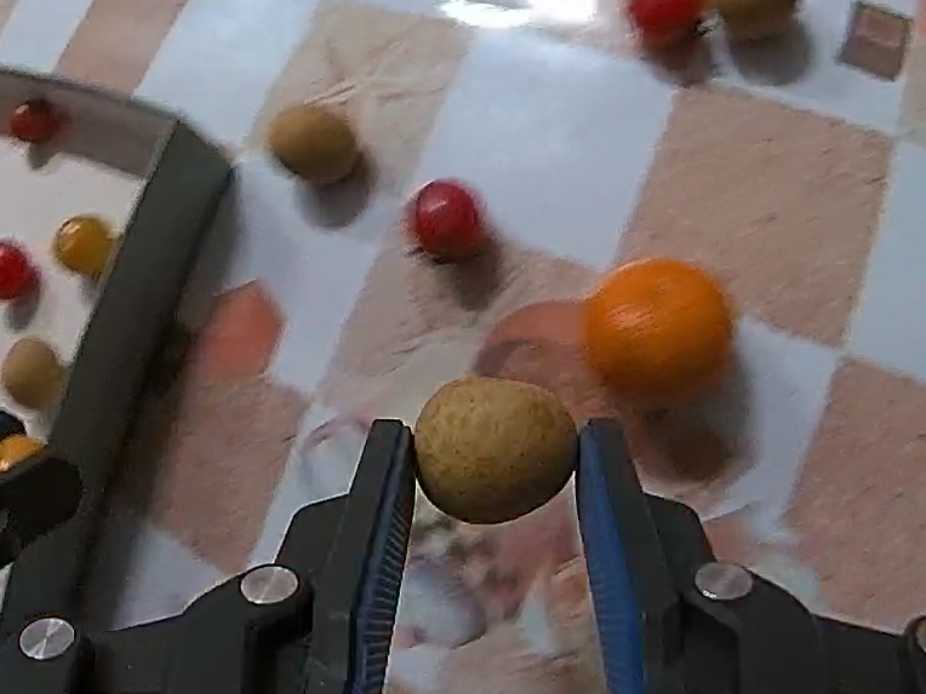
Quick check: is the small red tomato at (445, 213) more than 4cm wide?
A: Yes
B: No
B: No
Is the brown fruit at (310, 137) too wide relative to a 1cm gripper opening?
A: No
B: Yes
B: Yes
